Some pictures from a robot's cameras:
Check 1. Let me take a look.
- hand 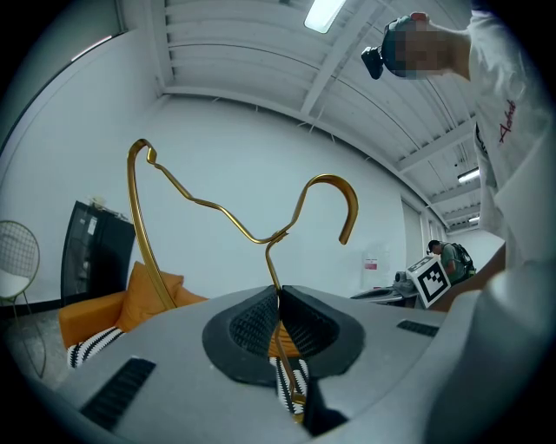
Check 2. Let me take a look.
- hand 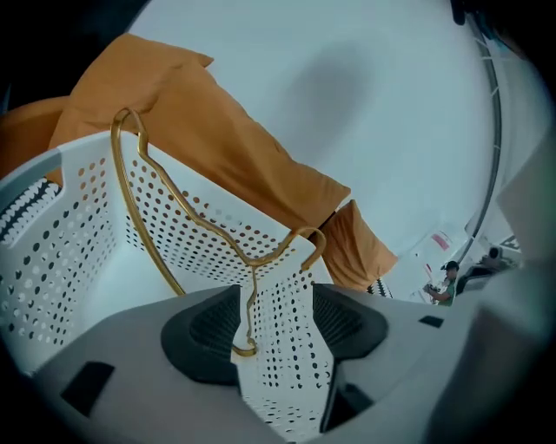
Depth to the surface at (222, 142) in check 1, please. About 1144 millimeters
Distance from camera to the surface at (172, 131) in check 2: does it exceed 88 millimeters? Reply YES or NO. YES
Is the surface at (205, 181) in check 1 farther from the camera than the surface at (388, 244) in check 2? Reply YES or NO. YES
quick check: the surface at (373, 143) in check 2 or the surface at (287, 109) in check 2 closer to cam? The surface at (287, 109) in check 2
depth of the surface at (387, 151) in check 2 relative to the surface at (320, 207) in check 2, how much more About 117 millimeters
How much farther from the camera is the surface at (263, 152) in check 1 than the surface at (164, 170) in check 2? 1119 millimeters
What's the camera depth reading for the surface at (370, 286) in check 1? About 1026 millimeters
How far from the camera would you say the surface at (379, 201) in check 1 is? About 1607 millimeters
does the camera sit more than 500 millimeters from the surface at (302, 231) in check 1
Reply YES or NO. YES
